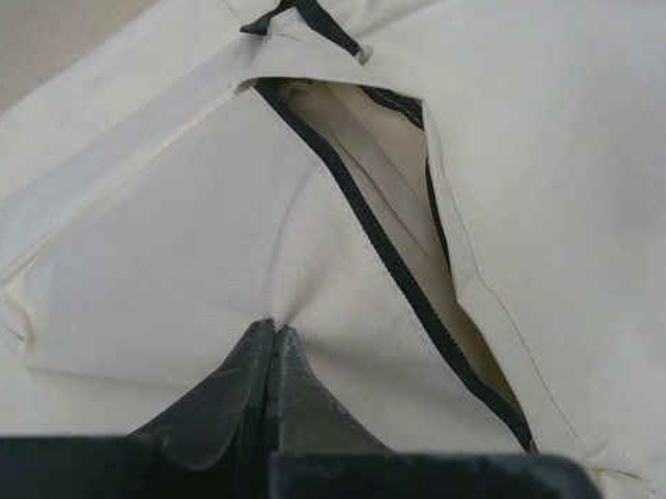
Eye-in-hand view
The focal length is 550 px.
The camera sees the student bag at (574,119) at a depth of 222 mm.
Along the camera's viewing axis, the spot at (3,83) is 335 mm out.
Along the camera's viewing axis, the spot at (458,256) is 215 mm out.
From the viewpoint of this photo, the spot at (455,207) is 223 mm away.
